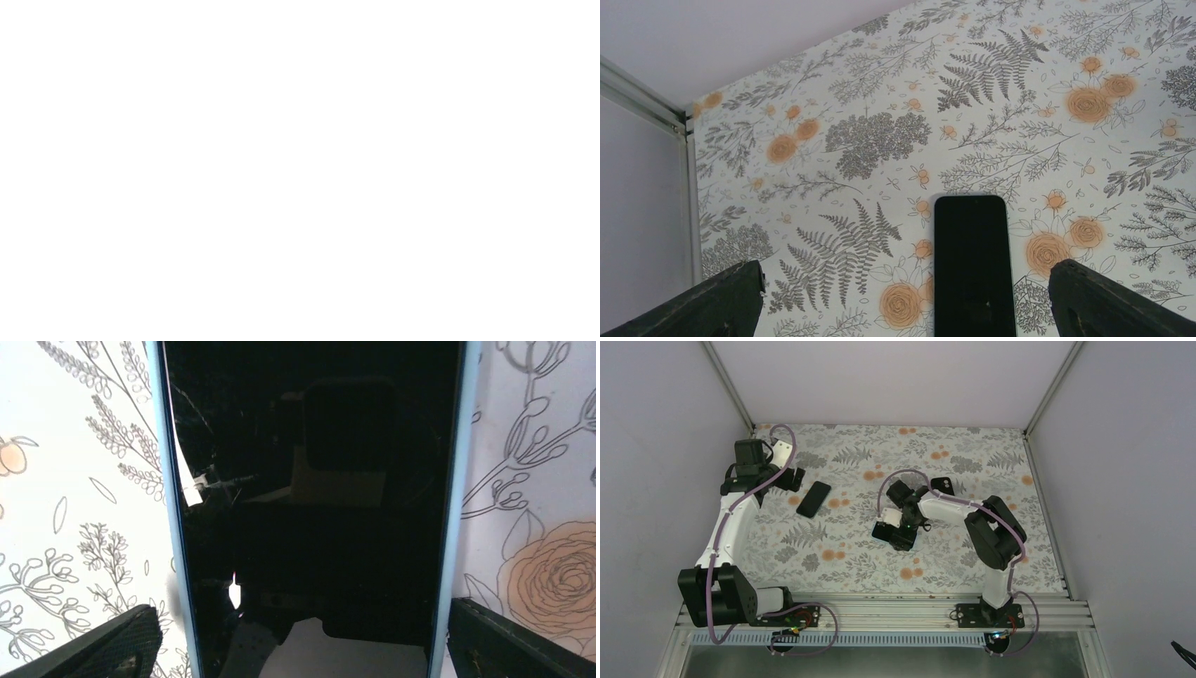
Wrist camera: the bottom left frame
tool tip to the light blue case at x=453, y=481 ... 6.0cm
